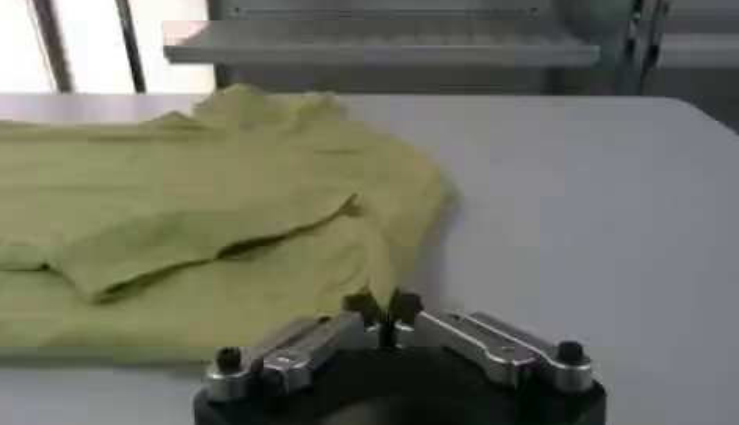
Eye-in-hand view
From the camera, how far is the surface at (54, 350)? Its depth is about 22.9 cm.
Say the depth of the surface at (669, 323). Estimated at 24.1 cm.
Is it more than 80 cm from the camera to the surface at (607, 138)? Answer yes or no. no
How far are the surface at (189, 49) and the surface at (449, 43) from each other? Best guess: 55.9 cm.
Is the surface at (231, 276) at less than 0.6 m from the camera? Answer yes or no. yes
